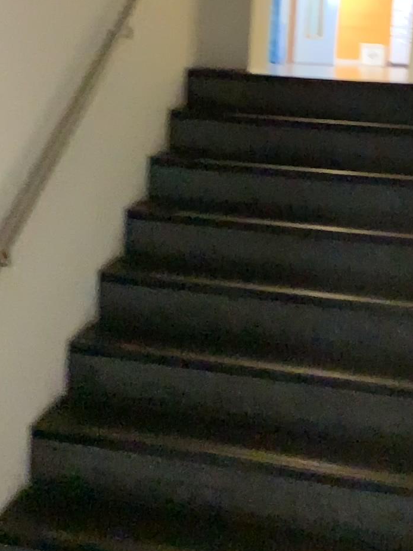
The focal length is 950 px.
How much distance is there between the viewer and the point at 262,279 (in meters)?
3.24

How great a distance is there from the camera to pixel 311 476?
2.68m

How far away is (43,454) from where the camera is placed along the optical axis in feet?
9.07

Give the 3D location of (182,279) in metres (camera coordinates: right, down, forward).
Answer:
(-0.08, 0.01, 3.28)

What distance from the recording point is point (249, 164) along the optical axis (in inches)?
146

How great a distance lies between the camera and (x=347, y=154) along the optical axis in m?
3.72

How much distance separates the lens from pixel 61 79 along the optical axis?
260 centimetres

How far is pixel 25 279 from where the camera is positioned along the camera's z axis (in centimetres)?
255

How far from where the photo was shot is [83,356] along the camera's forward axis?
302 cm

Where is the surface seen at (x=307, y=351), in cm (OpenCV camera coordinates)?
(31, 23, 300)

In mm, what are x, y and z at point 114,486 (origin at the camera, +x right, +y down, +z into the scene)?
(-253, 576, 2720)

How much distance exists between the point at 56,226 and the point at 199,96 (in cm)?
143

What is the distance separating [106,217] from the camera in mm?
3216
